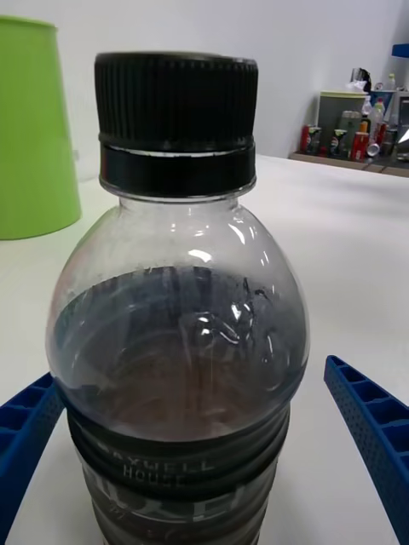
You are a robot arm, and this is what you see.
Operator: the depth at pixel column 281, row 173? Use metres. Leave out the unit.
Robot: 0.708
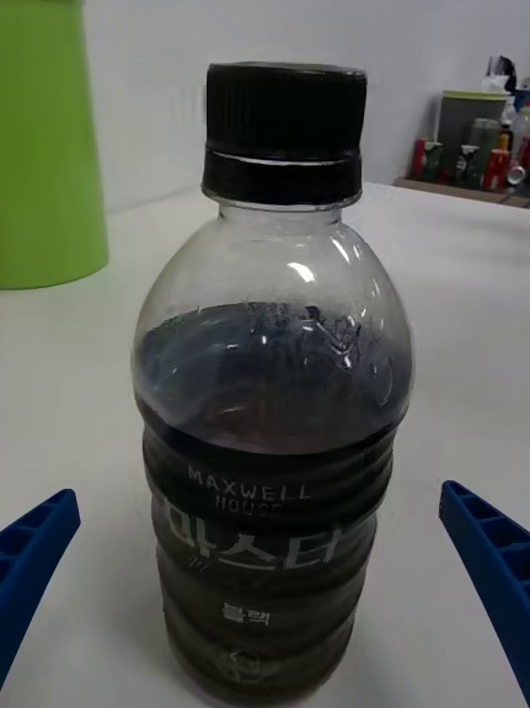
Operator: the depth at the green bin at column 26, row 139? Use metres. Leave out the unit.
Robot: 0.381
